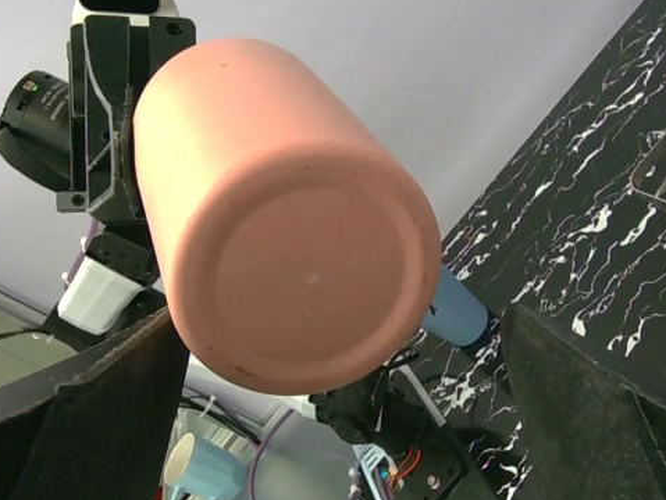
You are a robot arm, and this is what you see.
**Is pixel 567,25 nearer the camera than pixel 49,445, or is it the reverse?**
Pixel 49,445

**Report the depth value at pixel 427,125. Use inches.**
33.6 inches

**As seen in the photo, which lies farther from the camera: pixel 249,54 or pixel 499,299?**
Pixel 499,299

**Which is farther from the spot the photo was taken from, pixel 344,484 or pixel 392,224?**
Pixel 344,484

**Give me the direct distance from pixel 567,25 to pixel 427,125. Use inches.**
10.9 inches

